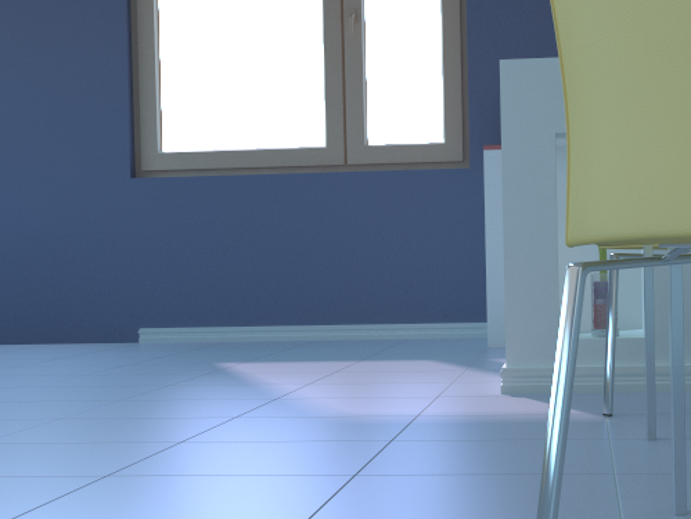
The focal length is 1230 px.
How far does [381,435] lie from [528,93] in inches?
40.8

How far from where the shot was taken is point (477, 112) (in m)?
5.13

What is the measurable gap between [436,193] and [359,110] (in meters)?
0.49

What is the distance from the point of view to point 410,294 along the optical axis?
5186 mm

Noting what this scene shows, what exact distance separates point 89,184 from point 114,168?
133 mm

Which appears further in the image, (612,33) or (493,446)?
(493,446)

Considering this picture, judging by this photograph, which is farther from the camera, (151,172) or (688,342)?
(151,172)

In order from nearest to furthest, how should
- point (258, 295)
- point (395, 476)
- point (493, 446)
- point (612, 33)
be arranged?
point (612, 33) < point (395, 476) < point (493, 446) < point (258, 295)

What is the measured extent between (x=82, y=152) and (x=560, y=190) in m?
2.81

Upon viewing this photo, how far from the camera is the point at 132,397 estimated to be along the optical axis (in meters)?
3.09

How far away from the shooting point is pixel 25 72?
5510 mm

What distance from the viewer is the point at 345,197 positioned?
5239 mm

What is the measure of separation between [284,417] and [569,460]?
2.74 feet

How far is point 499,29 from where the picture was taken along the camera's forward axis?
201 inches

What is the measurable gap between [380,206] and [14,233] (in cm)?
162

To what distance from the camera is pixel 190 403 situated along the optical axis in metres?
2.92

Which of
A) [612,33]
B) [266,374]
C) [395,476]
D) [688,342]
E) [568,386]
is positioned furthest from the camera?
[266,374]

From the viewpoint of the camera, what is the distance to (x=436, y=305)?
517 centimetres

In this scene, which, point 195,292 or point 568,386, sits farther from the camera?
point 195,292

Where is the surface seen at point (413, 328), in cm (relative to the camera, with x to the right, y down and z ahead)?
(29, 29, 517)

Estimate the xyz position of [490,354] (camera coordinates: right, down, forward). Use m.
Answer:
(0.49, 0.33, 4.15)

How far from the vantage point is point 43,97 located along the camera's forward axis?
5496 millimetres

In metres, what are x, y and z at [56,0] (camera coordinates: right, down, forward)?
(-1.24, -1.12, 5.48)
